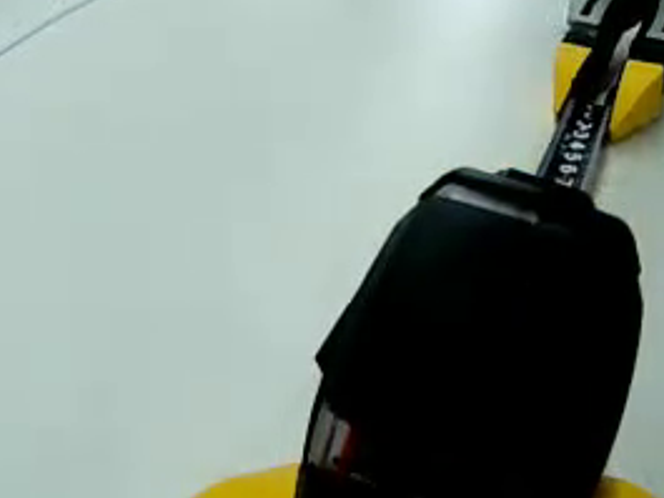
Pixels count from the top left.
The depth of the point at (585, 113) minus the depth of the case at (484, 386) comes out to 17 cm.
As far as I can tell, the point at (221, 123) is 24 cm from the camera.
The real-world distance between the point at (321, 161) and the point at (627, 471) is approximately 17 cm.
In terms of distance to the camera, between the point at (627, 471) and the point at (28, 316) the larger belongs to the point at (28, 316).
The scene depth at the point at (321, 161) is 22 cm.
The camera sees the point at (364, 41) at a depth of 31 cm.
